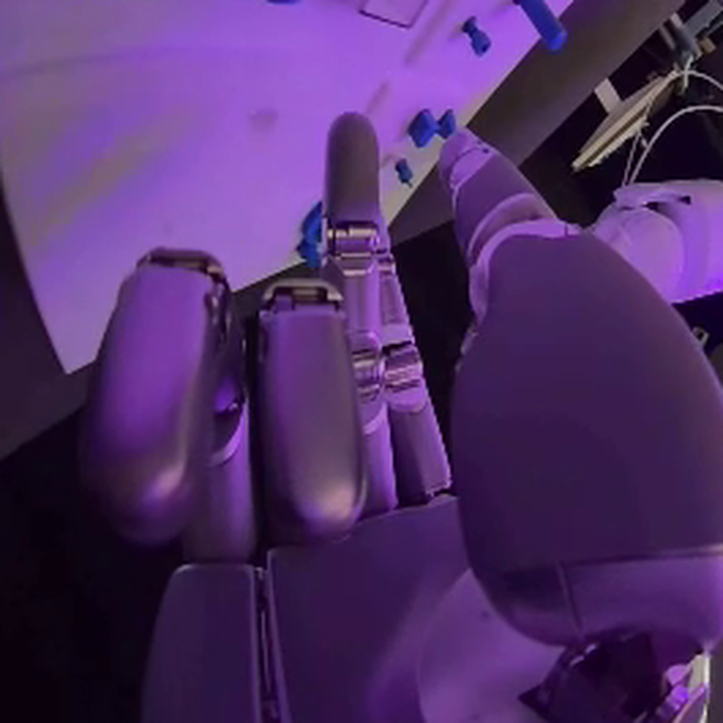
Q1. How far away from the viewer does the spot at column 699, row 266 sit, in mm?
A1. About 266 mm from the camera.

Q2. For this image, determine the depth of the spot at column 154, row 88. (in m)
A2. Looks like 0.129 m.

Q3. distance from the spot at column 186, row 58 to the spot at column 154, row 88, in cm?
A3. roughly 1.7 cm

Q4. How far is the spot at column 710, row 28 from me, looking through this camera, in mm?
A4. The spot at column 710, row 28 sits about 629 mm away.

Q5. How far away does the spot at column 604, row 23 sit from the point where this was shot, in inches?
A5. The camera is 11.5 in from the spot at column 604, row 23.

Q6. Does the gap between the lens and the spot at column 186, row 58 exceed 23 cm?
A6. No.

